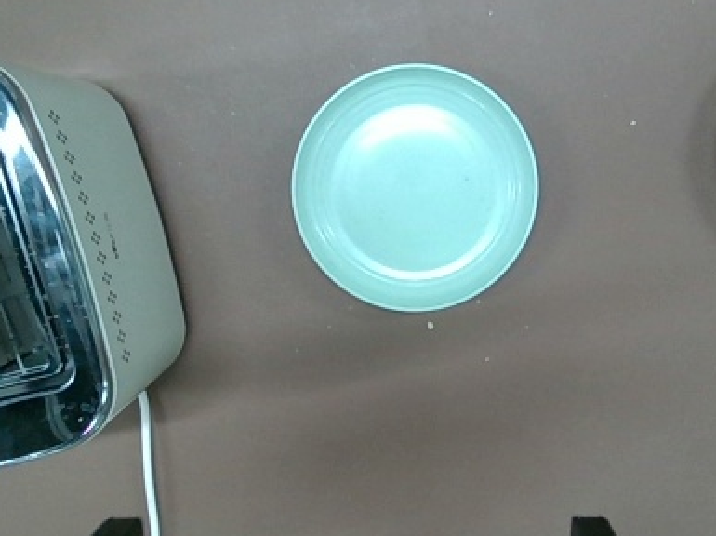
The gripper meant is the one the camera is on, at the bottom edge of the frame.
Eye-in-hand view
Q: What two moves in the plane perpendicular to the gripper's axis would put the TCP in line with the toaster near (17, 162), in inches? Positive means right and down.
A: -8.5, -3.8
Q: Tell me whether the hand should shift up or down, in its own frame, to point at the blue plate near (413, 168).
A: up
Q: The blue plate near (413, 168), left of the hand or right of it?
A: right
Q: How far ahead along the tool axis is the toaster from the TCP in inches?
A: 10.3
